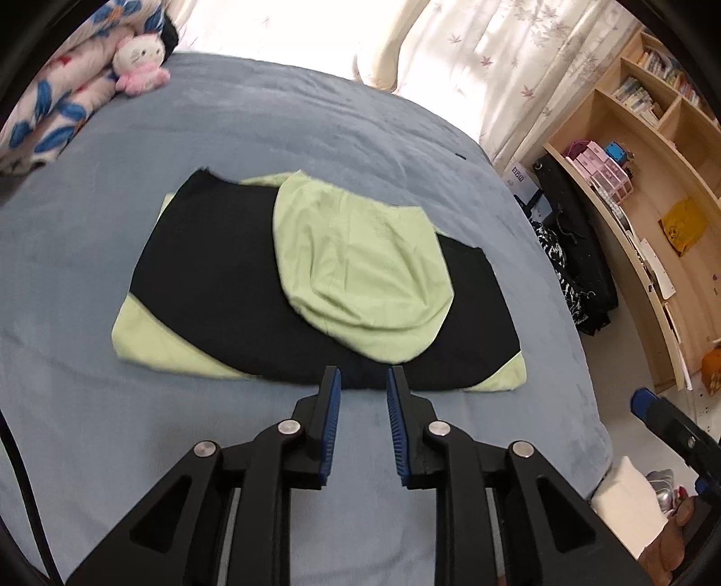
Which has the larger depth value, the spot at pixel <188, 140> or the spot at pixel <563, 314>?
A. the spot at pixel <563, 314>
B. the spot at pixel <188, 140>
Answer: A
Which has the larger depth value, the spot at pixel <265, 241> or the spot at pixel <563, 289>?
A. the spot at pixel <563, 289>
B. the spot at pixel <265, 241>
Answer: A
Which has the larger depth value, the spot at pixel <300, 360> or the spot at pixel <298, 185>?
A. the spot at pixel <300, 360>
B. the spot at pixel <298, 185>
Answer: B
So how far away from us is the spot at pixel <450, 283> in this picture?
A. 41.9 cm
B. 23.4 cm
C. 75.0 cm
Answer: A
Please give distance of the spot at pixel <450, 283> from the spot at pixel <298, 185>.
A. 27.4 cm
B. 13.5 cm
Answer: A
